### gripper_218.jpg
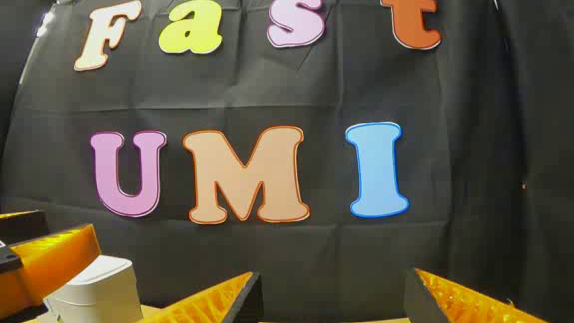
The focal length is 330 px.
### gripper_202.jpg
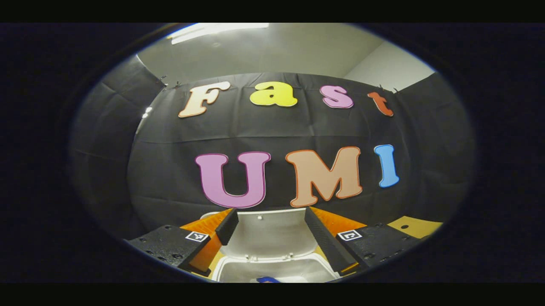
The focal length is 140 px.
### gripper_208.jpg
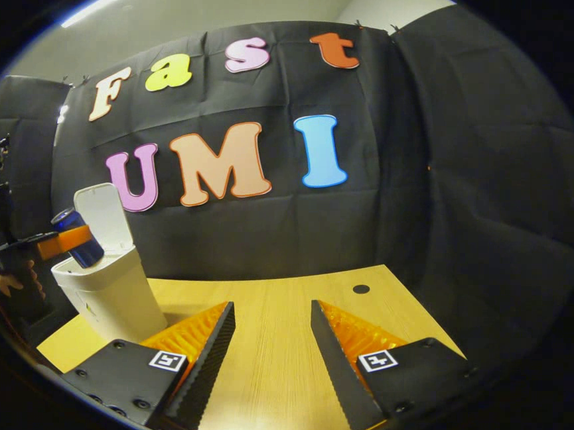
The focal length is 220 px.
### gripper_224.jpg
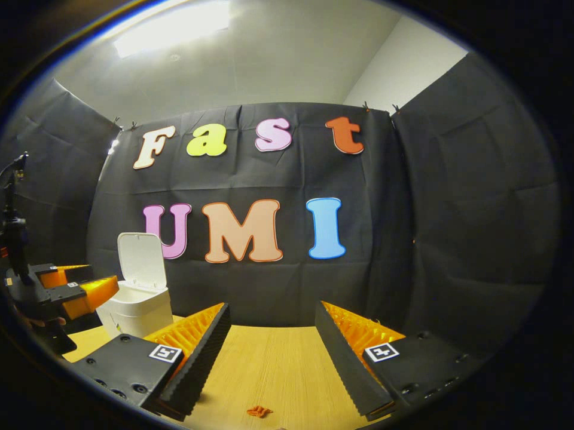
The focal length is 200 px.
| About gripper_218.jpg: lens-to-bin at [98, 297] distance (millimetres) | 405 |
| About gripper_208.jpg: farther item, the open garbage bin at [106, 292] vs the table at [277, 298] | table |
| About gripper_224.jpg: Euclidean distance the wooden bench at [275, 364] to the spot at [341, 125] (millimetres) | 1296 |
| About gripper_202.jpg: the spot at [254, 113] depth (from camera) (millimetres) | 580 |
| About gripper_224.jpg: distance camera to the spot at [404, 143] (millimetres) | 1006 |
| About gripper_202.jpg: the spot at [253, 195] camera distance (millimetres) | 509 |
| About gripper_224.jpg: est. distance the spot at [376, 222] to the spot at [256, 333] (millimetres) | 757 |
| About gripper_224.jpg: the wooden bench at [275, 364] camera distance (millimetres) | 420 |
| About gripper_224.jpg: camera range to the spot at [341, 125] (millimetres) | 1018 |
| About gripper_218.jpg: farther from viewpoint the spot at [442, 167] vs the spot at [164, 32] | spot at [164, 32] |
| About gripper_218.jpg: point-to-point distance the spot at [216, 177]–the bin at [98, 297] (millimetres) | 537 |
